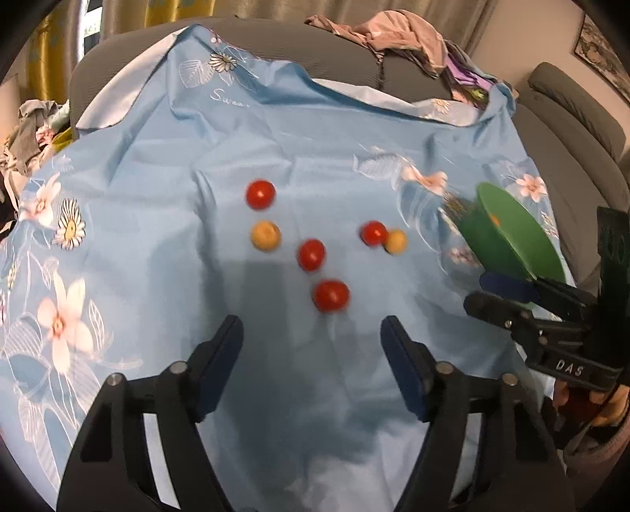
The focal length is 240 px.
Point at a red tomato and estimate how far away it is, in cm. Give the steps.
Position in the image: (261, 192)
Edge pixels: (246, 194), (275, 194)
Apparent size = 275 - 246 = 29 px
Actual size: about 2.9 cm
Distance from the camera = focal length * actual size / apparent size = 240 * 2.9 / 29 = 24.0 cm
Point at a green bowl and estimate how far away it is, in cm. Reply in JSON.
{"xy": [506, 225], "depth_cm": 32.1}
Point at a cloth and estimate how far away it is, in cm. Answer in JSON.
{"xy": [130, 237], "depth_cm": 17.4}
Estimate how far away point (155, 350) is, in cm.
14.0
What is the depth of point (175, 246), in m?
0.170
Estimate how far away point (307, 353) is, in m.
0.173
